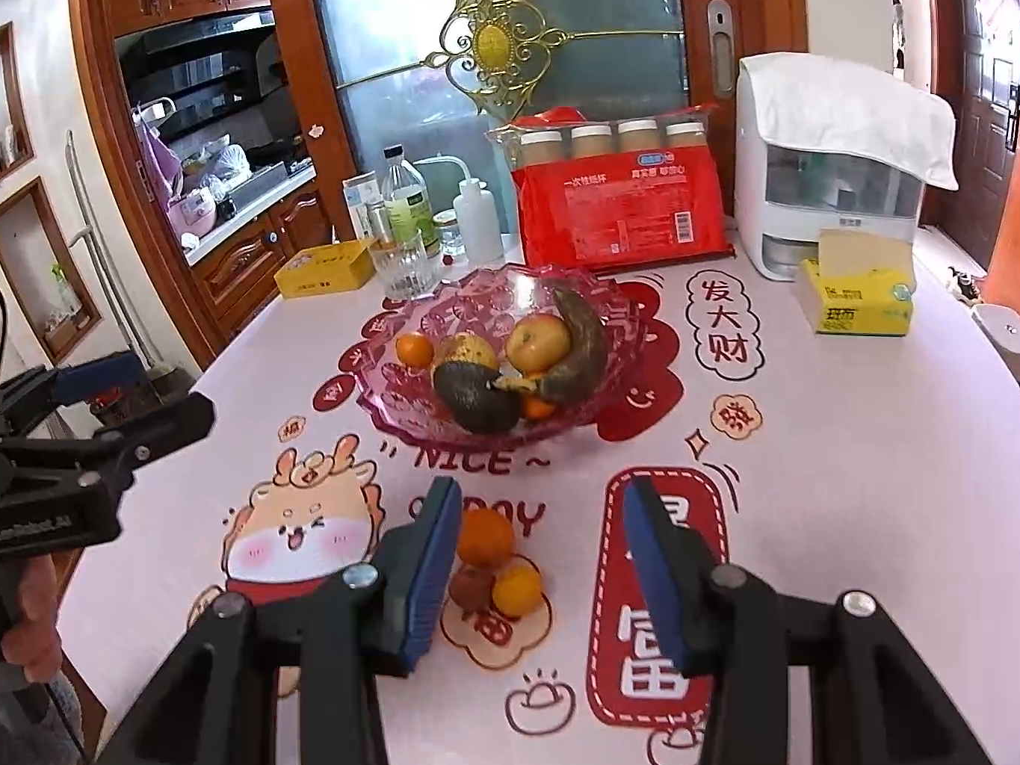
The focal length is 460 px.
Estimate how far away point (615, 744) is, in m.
0.207
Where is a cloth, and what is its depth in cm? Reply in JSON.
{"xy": [811, 102], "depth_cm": 37.9}
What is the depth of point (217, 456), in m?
0.443
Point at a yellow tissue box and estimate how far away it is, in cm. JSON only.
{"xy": [338, 267], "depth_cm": 68.0}
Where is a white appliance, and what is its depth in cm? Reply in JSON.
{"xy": [837, 143], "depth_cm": 38.3}
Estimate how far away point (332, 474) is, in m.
0.406
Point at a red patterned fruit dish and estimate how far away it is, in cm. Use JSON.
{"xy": [488, 302], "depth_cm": 52.2}
